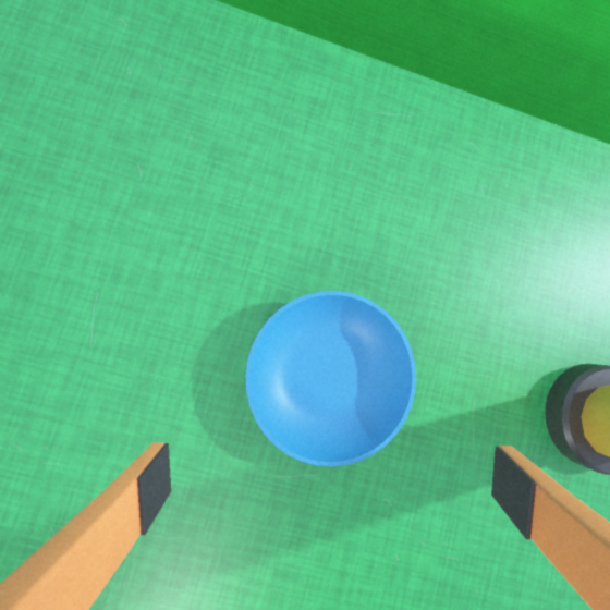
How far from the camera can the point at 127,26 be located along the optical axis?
0.898 feet

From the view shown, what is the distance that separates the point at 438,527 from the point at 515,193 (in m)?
0.299

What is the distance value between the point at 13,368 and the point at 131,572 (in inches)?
6.84

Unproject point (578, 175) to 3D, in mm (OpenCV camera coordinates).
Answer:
(258, -122, 310)

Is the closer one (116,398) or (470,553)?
(116,398)

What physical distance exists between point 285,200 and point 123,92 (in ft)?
0.520

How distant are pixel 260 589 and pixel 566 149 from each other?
464 mm

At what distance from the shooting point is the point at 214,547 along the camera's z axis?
0.817 ft

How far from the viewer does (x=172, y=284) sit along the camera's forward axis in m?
0.261

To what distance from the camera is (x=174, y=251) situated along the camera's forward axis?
0.864 ft

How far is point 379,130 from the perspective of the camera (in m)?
0.291

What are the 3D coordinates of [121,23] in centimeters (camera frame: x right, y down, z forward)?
(-15.3, -23.4, 27.3)

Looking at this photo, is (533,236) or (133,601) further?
(533,236)

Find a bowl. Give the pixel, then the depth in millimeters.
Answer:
(330, 378), 265 millimeters

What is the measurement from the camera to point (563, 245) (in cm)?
30.2

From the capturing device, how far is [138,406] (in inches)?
9.88

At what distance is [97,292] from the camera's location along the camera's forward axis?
0.834ft
